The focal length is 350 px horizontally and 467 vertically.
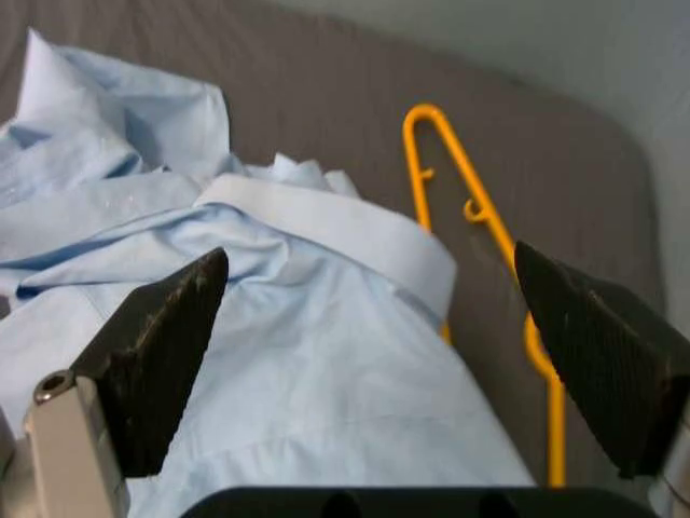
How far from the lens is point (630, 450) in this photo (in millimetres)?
77

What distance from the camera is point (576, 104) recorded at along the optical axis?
18.07 inches

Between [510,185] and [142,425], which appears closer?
[142,425]

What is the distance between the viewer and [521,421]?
0.304 metres

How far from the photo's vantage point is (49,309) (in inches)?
10.08

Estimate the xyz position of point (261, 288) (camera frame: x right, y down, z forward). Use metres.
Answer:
(-0.060, 0.015, 0.262)

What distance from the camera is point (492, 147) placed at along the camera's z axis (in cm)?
41.8

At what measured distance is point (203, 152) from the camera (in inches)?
15.18

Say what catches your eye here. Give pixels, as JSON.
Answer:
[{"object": "thin orange hanger", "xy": [481, 216]}]

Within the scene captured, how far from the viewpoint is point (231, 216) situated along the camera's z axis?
0.269 meters

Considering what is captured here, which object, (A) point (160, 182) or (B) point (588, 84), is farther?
(B) point (588, 84)

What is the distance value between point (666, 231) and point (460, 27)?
297 millimetres

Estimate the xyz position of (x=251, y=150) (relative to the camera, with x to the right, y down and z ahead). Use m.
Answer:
(-0.101, -0.094, 0.394)

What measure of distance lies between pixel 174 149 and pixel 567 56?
0.475m

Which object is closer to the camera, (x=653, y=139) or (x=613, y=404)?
(x=613, y=404)

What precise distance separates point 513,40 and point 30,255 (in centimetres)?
53.1

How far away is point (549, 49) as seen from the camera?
1.412 ft

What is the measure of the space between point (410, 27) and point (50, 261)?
18.01 inches
